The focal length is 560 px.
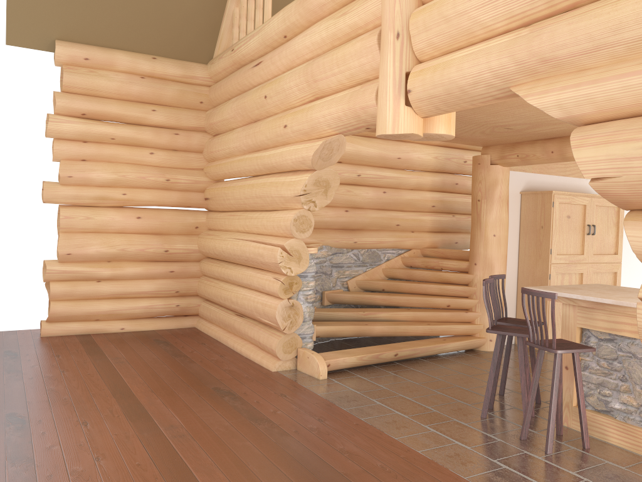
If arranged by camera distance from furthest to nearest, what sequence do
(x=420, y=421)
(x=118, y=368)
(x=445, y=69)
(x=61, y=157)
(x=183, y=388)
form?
(x=61, y=157)
(x=118, y=368)
(x=183, y=388)
(x=420, y=421)
(x=445, y=69)

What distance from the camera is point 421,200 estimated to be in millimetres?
9270

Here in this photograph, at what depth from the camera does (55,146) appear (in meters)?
8.19

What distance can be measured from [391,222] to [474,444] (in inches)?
187

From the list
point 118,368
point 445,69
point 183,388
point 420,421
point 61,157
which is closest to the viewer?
point 445,69

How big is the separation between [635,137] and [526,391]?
9.83 ft

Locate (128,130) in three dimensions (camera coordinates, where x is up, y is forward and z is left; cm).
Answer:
(170, 859, 297)

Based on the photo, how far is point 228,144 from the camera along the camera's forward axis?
8248 millimetres

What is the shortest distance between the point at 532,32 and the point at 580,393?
295 cm

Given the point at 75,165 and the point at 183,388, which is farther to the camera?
the point at 75,165

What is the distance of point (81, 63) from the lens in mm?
8290

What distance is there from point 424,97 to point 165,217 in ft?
18.9

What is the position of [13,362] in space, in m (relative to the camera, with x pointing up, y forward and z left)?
(-1.48, 6.80, 3.76)

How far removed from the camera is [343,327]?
7.36 meters

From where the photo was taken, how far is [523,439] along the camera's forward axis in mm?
4810

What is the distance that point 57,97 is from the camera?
810 cm

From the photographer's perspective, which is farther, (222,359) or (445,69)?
(222,359)

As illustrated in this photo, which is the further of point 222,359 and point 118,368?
point 222,359

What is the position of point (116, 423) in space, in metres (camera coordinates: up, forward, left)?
(-1.61, 4.89, 1.80)

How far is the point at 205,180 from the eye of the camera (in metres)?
9.28

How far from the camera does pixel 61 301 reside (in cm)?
839

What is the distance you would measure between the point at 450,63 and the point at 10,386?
17.7 ft

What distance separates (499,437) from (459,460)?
2.28 feet
